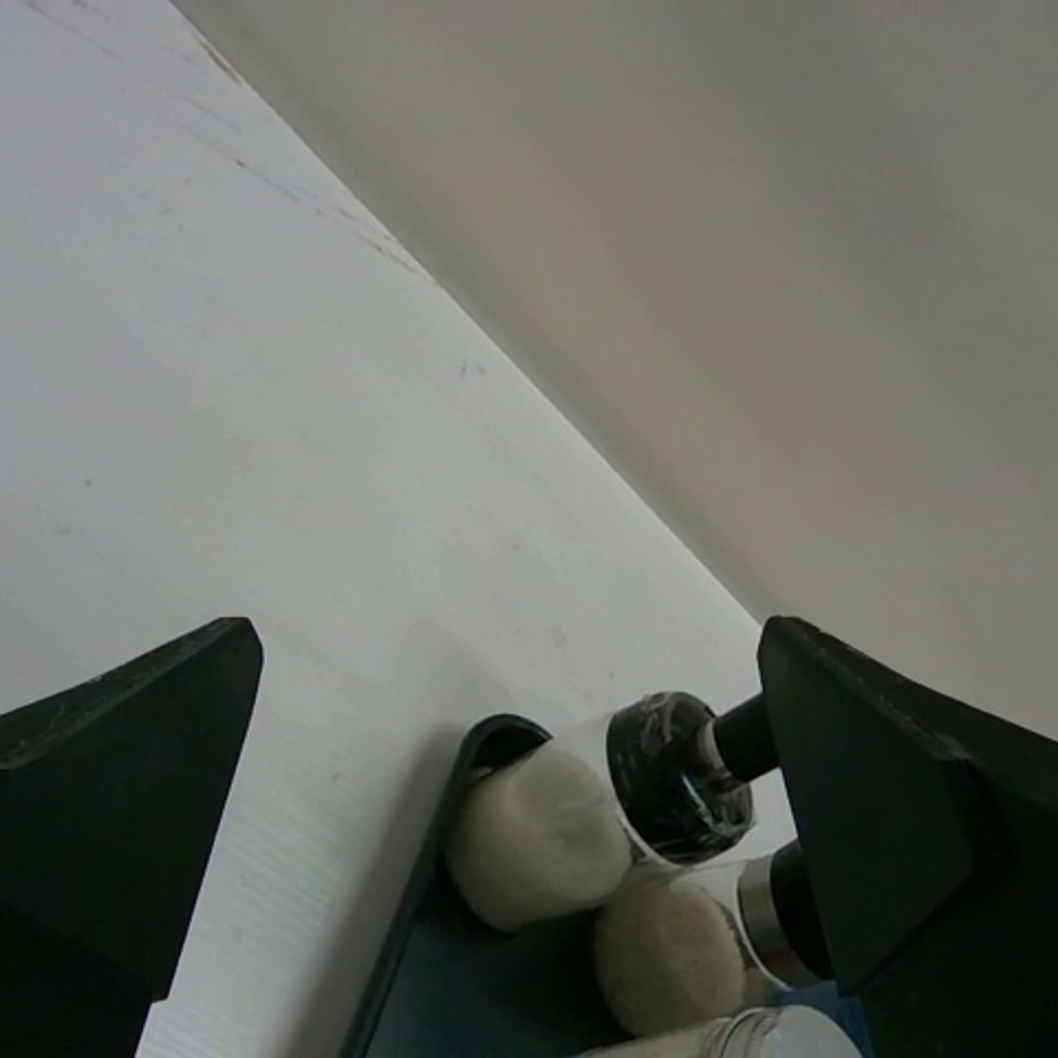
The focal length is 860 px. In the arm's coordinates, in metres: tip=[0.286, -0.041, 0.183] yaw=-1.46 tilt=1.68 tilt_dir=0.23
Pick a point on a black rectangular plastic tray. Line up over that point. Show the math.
Black rectangular plastic tray: at (457, 990)
Where the gripper would land: (50, 931)
Offset right in the picture ~ 0.142 m
Offset up in the picture ~ 0.023 m (as if seen from straight overhead; perspective puts the point's pixel below the landing spot)
Picture right, in the arm's axes = (cos(yaw), sin(yaw)) = (cos(-1.46), sin(-1.46)) = (0.111, -0.994)
Picture up, in the arm's axes = (-sin(yaw), cos(yaw)) = (0.994, 0.111)
Move = offset right * picture right + offset up * picture up = 0.142 * (0.111, -0.994) + 0.023 * (0.994, 0.111) = (0.039, -0.139) m
Goal = tip + move = (0.286, -0.041) + (0.039, -0.139) = (0.325, -0.180) m
Distance to move = sqrt(0.039**2 + (-0.139)**2) = 0.144 m
Already lined up (within 0.02 m)? 0.144 >= 0.02, so no
